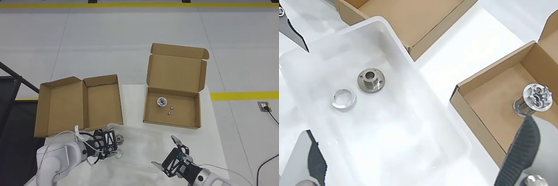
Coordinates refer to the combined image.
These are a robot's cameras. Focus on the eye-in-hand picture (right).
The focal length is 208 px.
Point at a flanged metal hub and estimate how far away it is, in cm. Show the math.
Pixel: (371, 81)
Endpoints: (358, 85), (383, 76)
Size in pixels = √((383 − 358)² + (85 − 76)²) = 27 px
Physical size ≈ 5.5 cm
Distance = focal length × physical size ÷ size in pixels = 208 × 5.5 ÷ 27 = 42.4 cm
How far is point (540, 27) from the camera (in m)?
1.224
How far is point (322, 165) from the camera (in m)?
0.100
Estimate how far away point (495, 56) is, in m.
0.480
